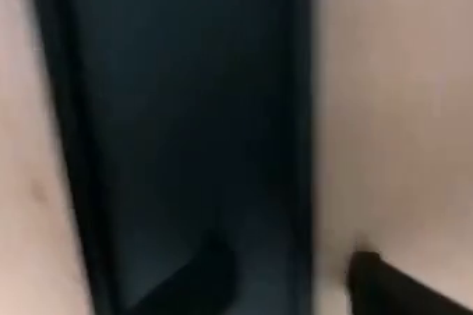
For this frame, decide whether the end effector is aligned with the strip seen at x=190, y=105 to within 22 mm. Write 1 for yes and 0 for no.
0
